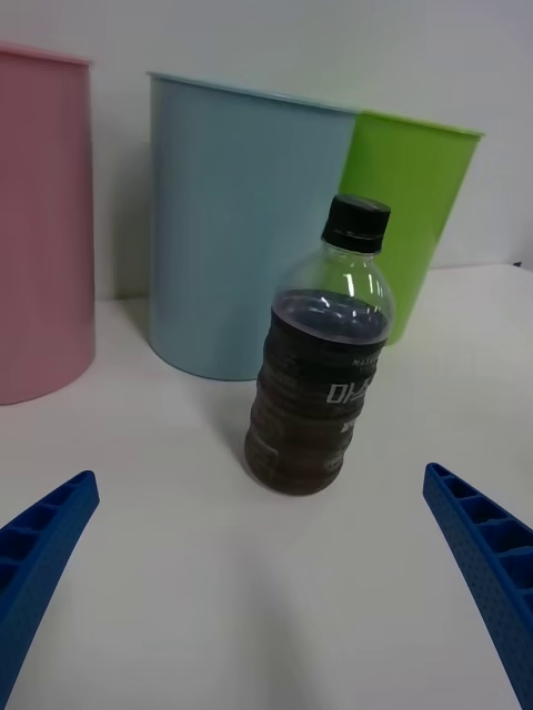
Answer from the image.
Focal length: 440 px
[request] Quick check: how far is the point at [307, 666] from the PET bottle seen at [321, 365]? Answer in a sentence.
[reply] It comes to 140 millimetres.
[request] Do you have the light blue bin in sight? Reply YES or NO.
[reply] YES.
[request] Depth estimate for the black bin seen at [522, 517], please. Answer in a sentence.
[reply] I'd need a view that shows the black bin, and this one doesn't.
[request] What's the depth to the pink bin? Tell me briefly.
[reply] About 268 millimetres.
